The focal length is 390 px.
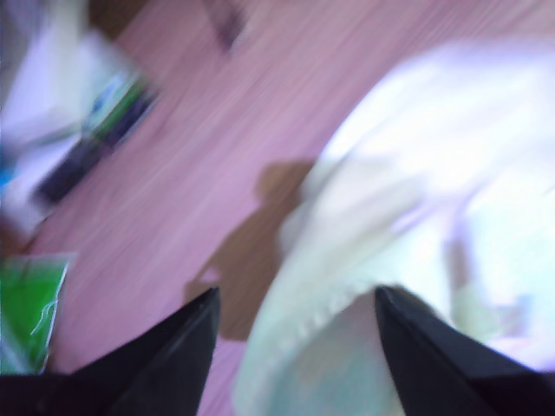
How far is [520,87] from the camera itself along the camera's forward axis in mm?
222

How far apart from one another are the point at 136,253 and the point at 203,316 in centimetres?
19.5

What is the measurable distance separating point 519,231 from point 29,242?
0.344 metres

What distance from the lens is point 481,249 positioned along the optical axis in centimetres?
21.4

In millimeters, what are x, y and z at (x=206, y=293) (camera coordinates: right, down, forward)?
(-25, 26, 127)

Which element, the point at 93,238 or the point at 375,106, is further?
the point at 93,238

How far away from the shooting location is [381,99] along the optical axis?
0.815ft

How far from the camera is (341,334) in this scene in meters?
0.221

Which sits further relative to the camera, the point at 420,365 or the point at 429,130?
the point at 429,130

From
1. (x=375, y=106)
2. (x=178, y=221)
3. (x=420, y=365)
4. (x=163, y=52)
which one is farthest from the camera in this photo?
(x=163, y=52)

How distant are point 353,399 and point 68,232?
246 mm

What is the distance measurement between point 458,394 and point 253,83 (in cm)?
24.7

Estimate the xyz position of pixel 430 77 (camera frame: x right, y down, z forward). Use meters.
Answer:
(0.090, -0.083, 0.241)

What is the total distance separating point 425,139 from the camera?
0.770 feet

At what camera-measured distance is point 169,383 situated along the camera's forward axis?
9.3 centimetres

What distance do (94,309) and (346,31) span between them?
0.266 meters

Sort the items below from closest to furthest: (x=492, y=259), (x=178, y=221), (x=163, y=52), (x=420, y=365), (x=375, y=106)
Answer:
(x=420, y=365) → (x=492, y=259) → (x=375, y=106) → (x=178, y=221) → (x=163, y=52)

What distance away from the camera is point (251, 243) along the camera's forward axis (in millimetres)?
259

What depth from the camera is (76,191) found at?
319 mm

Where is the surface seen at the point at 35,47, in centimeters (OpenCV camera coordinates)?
(-17.0, -11.3, 26.9)

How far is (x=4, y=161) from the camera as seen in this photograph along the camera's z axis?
283mm

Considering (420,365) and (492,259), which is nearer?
(420,365)

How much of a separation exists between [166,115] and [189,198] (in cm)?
7.2
